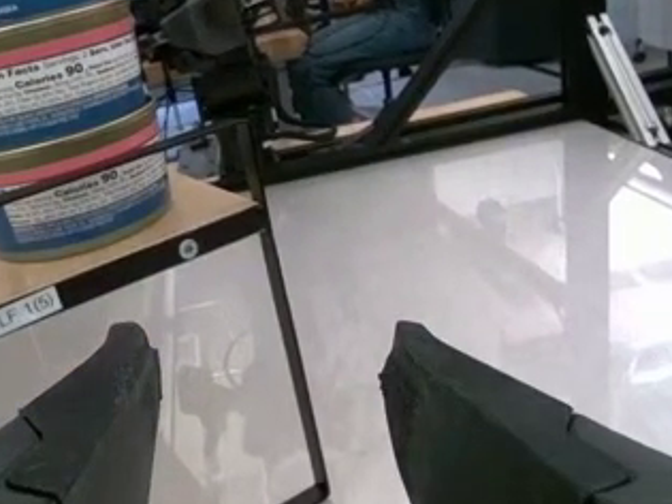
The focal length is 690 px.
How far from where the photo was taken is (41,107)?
8.55 inches

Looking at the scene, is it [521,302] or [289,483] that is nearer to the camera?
[289,483]

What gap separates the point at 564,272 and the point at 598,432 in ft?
1.263

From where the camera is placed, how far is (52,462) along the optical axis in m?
0.061

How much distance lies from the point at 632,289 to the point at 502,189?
0.162 meters

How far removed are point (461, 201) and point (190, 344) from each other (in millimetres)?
246

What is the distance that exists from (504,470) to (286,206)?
52.0 centimetres

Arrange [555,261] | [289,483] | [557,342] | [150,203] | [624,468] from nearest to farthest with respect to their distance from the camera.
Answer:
[624,468], [150,203], [289,483], [557,342], [555,261]

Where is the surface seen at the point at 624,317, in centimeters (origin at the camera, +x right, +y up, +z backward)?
(14.8, -3.4, -40.0)

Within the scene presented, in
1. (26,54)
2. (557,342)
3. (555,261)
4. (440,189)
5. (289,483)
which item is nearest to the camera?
(26,54)

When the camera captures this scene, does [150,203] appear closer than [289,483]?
Yes

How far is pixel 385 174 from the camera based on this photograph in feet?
2.041

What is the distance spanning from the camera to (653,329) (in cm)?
38.8

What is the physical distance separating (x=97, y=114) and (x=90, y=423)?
0.594 ft

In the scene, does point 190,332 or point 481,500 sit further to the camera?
point 190,332

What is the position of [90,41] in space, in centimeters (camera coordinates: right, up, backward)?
(-8.3, 7.2, -22.3)

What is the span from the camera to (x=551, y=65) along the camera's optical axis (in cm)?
82.8

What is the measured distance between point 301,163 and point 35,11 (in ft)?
1.456

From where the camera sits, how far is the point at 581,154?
23.72 inches

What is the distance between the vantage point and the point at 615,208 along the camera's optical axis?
51.2 cm

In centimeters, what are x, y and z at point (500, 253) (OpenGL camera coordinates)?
(10.3, 0.0, -47.6)

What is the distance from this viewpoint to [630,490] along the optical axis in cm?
6.4

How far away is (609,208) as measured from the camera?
0.513 m
